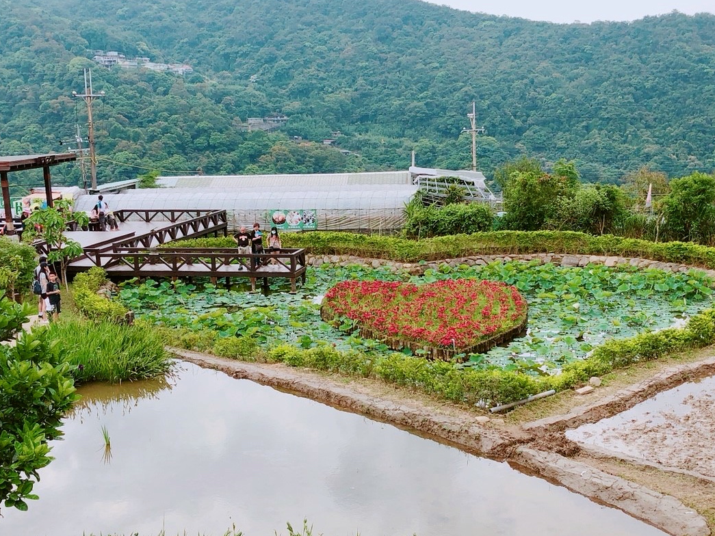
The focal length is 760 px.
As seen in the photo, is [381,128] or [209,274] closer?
[209,274]

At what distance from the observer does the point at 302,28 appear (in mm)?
55250

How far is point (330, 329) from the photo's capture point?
461 inches

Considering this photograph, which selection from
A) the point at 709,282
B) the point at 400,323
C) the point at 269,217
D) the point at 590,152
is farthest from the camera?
the point at 590,152

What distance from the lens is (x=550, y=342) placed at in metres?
10.9

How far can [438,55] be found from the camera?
5063 cm

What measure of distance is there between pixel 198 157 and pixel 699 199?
85.1 ft

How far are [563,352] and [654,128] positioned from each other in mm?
32504

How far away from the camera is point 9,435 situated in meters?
3.76

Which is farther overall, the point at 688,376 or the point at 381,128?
the point at 381,128

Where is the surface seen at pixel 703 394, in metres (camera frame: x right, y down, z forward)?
(3.96, 1.45, 8.59)

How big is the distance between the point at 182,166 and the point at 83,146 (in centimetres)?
488

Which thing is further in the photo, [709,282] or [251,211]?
[251,211]

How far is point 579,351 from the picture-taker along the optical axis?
1038 cm

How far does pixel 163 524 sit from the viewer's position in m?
5.85

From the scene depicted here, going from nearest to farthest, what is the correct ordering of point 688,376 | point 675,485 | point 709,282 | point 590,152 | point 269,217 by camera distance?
point 675,485
point 688,376
point 709,282
point 269,217
point 590,152

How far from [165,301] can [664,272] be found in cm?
973

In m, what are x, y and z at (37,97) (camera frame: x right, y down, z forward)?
(-15.99, -8.55, 38.91)

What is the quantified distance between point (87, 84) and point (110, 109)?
432 cm

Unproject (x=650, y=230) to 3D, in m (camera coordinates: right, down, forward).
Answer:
(7.35, -0.94, 18.91)

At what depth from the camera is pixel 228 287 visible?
15.6 metres

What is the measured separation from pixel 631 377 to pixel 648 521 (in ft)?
11.2

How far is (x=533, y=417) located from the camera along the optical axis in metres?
7.82
